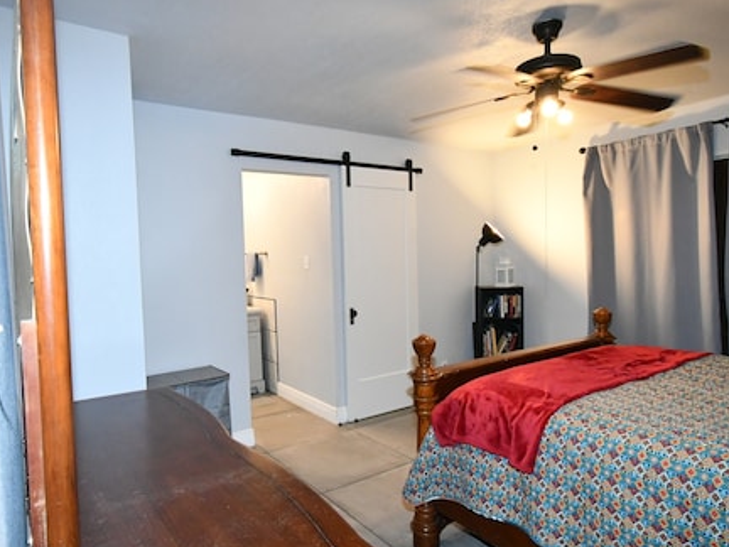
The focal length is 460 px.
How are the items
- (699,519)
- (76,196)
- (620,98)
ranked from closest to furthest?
1. (699,519)
2. (76,196)
3. (620,98)

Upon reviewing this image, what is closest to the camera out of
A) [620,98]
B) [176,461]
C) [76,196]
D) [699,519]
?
[176,461]

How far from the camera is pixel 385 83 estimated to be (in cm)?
291

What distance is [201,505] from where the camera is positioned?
973 mm

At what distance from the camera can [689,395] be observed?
2.15 metres

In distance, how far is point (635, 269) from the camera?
3.89 metres

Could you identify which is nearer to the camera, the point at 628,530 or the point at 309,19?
the point at 628,530

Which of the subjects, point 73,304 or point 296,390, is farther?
point 296,390

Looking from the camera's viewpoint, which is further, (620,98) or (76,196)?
(620,98)

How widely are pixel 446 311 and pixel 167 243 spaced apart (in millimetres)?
2813

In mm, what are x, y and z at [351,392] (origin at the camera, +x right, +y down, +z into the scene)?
(-123, 1040, 4022)

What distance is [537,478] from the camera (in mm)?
1874

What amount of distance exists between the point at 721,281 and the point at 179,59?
3935 mm

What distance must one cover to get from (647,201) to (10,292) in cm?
422

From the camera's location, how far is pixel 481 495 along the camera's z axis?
2.05 metres

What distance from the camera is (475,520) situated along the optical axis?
218 cm

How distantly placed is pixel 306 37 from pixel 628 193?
2999mm

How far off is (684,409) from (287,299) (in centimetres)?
332

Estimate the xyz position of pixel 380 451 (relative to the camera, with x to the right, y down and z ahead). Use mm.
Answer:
(109, 1330, 3448)

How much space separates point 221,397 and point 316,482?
844 mm

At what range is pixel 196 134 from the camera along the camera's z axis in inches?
127

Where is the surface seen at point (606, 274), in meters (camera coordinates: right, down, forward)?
(2.06, 0.01, 4.10)

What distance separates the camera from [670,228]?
368 cm
